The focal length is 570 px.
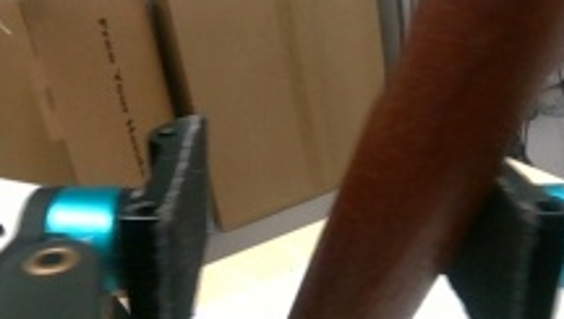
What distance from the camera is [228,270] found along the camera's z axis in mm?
601

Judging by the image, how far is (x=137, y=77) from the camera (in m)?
1.56

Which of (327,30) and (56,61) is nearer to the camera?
(56,61)

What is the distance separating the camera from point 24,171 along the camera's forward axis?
1.50 m

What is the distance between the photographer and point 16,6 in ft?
4.27

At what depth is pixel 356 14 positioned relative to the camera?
6.318 feet

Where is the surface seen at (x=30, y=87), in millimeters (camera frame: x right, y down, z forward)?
(-647, -185, 1422)

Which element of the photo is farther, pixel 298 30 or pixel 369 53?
pixel 369 53

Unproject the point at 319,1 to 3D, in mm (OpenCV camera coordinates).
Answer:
(122, -517, 1844)

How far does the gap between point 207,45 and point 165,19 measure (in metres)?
0.14

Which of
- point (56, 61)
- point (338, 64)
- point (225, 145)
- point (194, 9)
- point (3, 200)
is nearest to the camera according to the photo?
point (3, 200)

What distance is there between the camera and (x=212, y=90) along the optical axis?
173.4 cm

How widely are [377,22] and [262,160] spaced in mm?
629

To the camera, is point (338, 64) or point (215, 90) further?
point (338, 64)

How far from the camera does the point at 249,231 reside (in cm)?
194.6

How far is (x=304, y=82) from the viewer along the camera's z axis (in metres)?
1.89

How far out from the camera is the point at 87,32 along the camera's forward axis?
56.47 inches

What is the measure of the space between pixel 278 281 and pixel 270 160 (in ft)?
4.41

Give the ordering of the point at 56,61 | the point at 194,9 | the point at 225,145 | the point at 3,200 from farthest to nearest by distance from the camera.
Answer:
1. the point at 225,145
2. the point at 194,9
3. the point at 56,61
4. the point at 3,200

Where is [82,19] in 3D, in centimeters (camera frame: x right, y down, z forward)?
(-51.3, -35.9, 142.2)

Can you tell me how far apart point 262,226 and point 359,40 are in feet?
2.35

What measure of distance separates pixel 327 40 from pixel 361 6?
17.7 centimetres

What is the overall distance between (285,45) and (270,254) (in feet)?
4.23
